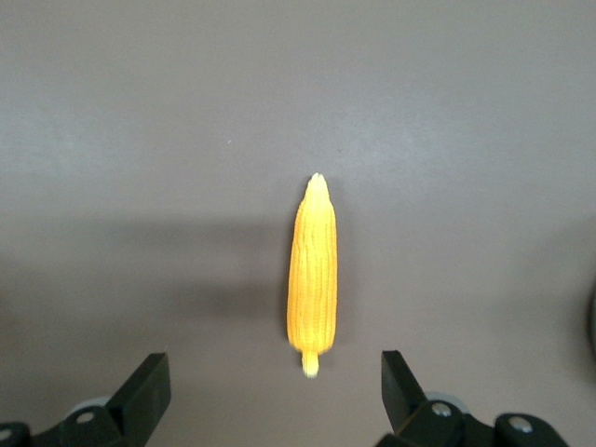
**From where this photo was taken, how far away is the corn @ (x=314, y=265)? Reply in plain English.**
The camera depth at the corn @ (x=314, y=265) is 33.6 centimetres.

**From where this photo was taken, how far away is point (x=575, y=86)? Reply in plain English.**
The camera depth at point (x=575, y=86) is 35.6 centimetres.

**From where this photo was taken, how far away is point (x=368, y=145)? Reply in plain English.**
The camera depth at point (x=368, y=145) is 36.8 centimetres.

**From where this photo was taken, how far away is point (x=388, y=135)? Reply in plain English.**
The camera depth at point (x=388, y=135) is 36.6 centimetres.

